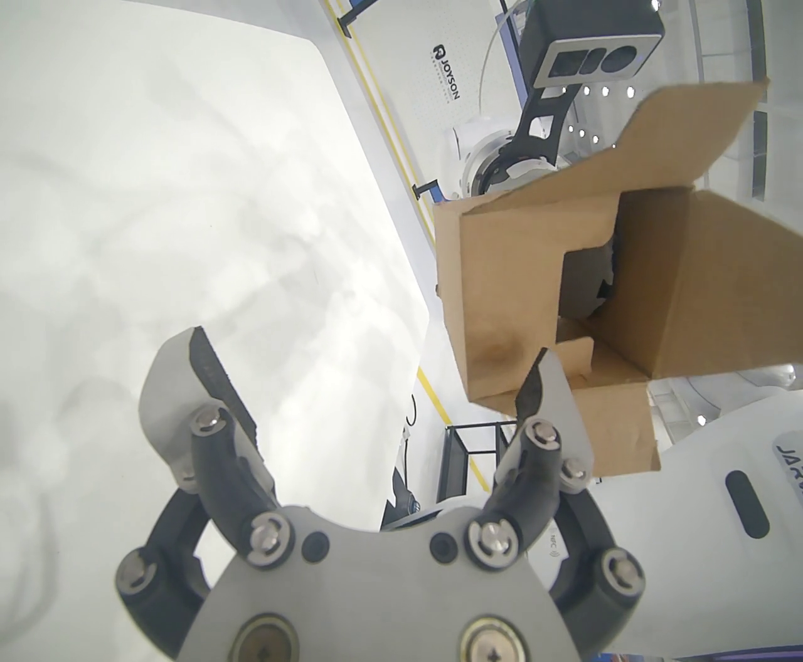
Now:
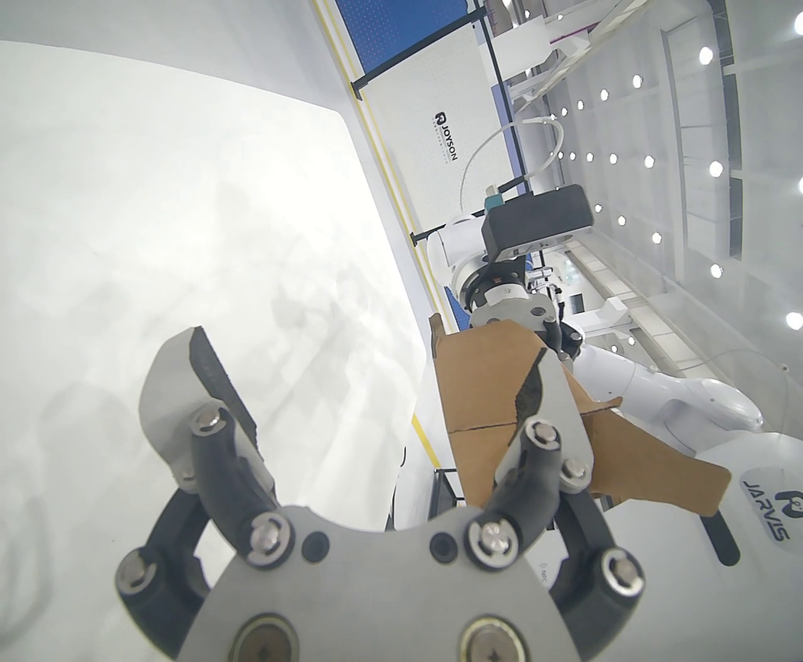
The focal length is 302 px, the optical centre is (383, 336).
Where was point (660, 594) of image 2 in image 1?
[680, 571]
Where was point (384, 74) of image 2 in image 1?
[373, 6]
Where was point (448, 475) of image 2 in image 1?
[459, 431]
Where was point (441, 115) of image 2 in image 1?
[440, 48]
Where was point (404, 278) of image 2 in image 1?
[408, 234]
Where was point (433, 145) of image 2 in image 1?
[432, 83]
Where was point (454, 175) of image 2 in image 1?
[458, 116]
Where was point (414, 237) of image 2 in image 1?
[416, 189]
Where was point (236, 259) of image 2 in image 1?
[184, 219]
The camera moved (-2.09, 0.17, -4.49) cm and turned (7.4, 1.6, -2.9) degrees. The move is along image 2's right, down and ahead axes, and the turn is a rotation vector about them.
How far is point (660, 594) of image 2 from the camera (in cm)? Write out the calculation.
Same point in image 1: (680, 571)
Lens distortion: too large to triangulate
Estimated depth ≈ 29.6 cm
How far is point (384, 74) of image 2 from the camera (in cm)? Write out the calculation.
Same point in image 1: (373, 6)
Lens distortion: too large to triangulate
Estimated depth ≈ 245.5 cm
